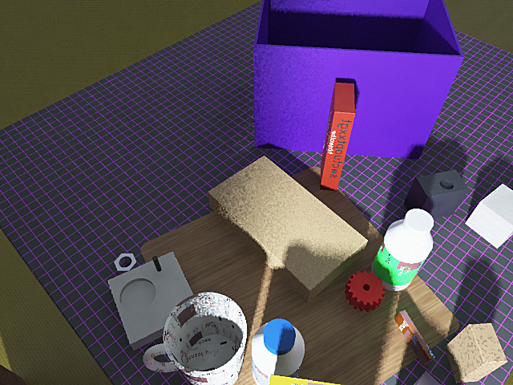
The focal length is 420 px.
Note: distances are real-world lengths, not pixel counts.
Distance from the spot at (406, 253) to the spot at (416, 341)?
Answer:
about 0.102m
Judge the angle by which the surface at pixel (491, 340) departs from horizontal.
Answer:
about 0 degrees
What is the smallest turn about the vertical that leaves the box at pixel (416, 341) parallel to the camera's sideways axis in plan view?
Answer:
about 69 degrees
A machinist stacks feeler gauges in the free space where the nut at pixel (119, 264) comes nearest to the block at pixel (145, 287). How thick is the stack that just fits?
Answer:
about 0.004m
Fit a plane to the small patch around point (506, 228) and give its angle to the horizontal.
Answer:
about 90 degrees
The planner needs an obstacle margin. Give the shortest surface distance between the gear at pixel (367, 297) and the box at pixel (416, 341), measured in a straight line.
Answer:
about 0.023m
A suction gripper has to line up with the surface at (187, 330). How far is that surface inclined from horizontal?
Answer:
about 86 degrees
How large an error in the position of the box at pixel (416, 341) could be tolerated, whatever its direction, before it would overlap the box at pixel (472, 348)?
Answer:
about 0.024m
